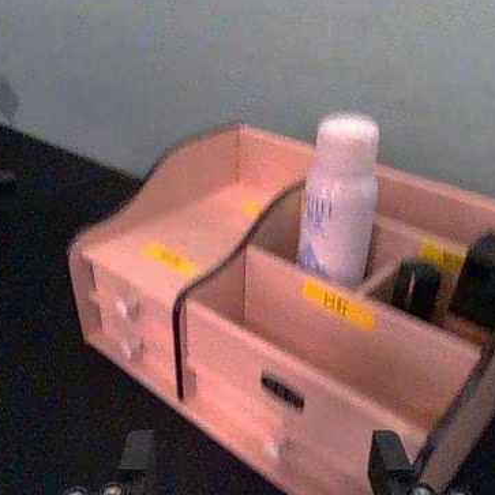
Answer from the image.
| breadth of the rounded cap @ column 348, row 137 | 3.4 cm. |
| object length the bottle @ column 340, row 201 | 10.1 cm. |
| camera depth of the bottle @ column 340, row 201 | 31.2 cm. |
| distance the bottle @ column 340, row 201 to the rounded cap @ column 348, row 137 | 3.7 cm. |
